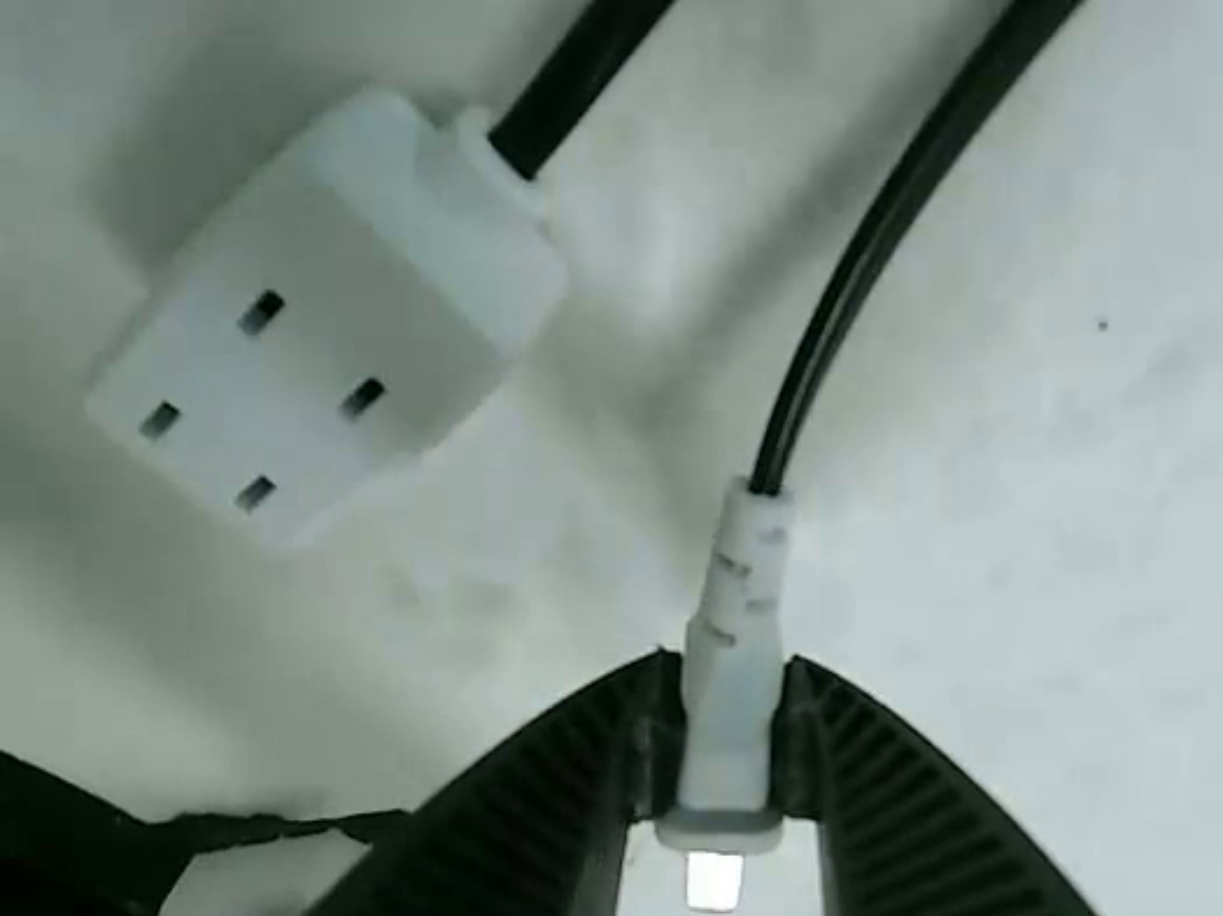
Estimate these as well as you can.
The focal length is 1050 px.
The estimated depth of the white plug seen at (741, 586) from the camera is 12 cm.
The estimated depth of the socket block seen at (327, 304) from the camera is 10 cm.
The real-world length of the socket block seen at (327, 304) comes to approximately 5 cm.
